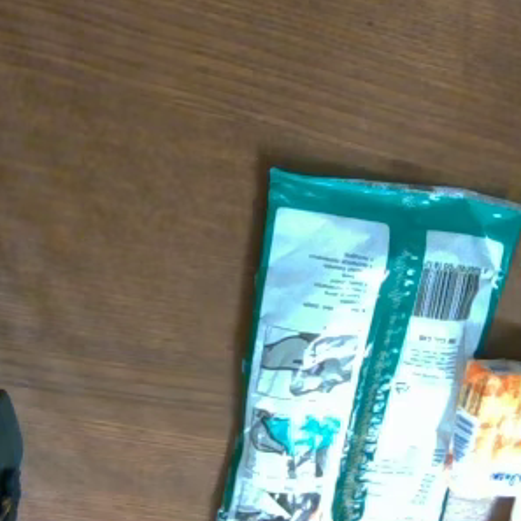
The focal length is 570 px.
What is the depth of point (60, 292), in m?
0.295
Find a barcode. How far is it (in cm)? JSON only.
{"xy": [451, 281], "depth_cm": 30.4}
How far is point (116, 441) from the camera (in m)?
0.314
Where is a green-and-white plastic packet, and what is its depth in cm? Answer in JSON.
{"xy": [385, 253], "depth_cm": 29.3}
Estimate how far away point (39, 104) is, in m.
0.277
